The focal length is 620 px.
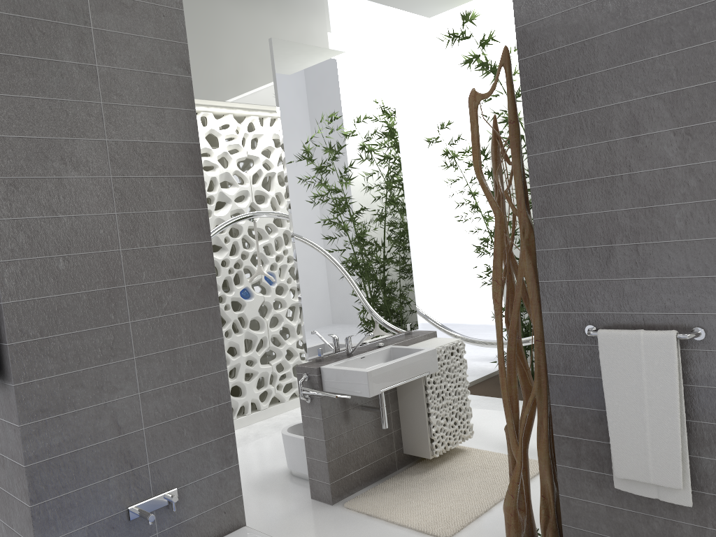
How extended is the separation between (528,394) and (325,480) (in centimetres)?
144

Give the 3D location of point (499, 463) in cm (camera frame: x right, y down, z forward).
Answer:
(93, 129, 408)

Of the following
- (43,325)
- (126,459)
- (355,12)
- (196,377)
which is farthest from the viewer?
(355,12)

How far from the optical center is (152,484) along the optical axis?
2311mm

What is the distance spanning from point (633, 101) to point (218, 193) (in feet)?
14.6

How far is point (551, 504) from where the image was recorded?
2855 millimetres

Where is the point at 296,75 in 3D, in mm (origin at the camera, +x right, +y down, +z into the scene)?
(-381, -1205, 3865)

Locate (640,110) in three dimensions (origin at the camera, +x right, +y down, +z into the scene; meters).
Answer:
(1.04, -0.58, 2.29)

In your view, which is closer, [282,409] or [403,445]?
[403,445]

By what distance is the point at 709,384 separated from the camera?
223 centimetres

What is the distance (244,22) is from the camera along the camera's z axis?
5868 millimetres

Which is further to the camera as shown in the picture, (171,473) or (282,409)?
(282,409)

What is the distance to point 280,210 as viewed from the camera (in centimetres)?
660

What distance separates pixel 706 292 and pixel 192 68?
4.60 meters

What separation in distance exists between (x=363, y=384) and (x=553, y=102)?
182cm

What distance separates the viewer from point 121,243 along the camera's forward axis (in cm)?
226

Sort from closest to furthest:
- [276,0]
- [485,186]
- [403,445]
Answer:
1. [485,186]
2. [403,445]
3. [276,0]

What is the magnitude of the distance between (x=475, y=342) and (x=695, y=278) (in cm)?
299

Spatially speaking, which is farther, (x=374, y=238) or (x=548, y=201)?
(x=374, y=238)

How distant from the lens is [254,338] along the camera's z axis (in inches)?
249

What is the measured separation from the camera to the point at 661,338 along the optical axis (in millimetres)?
2242

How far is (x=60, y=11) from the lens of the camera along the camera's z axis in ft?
7.04

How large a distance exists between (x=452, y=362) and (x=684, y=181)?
91.2 inches
